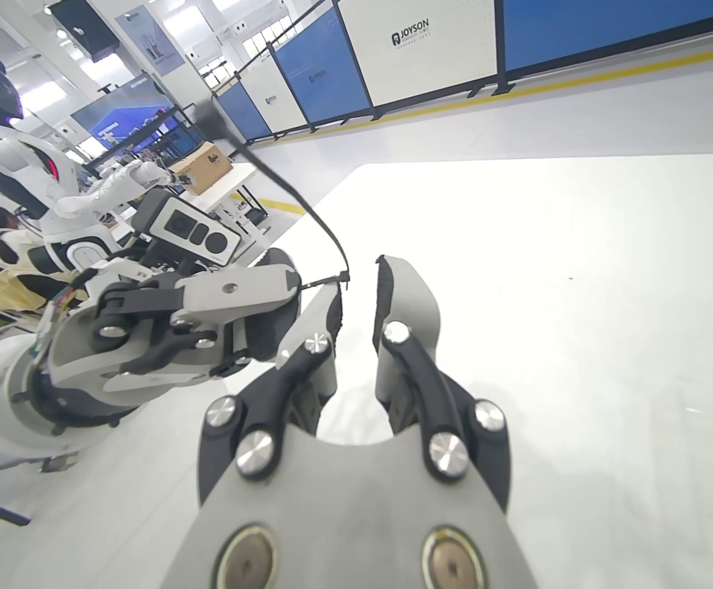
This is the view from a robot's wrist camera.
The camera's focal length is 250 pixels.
<question>Let me check the distance from the surface at [128, 542] to the surface at [516, 90]. Round it.</question>
<answer>I'd say 138 in.</answer>
<question>what is distance between the surface at [353, 386] and the surface at [159, 39]
Round it.</question>
<answer>My estimate is 204 in.</answer>
<question>Give me the range from the camera to the surface at [335, 257]. Round it.</question>
<answer>I'd say 19 in.</answer>
<question>Estimate the distance between the camera and the surface at [353, 386]. Round it.</question>
<answer>Approximately 12 in.</answer>
